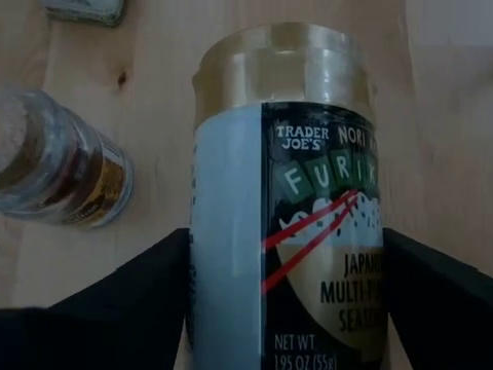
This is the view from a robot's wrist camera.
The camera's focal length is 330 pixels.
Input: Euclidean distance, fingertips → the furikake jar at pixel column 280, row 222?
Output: 1.4 inches
